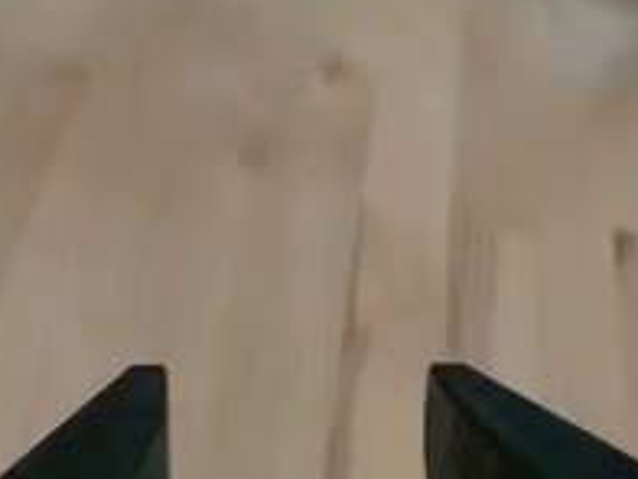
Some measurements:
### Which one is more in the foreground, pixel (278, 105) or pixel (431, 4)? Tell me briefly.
The closer one is pixel (278, 105).

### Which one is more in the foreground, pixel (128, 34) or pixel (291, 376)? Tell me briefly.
The closer one is pixel (291, 376).

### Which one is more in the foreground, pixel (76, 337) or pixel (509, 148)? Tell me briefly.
The closer one is pixel (76, 337).

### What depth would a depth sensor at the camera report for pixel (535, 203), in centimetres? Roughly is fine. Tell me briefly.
56cm.

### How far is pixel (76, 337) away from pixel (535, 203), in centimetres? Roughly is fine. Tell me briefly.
Just about 26cm.

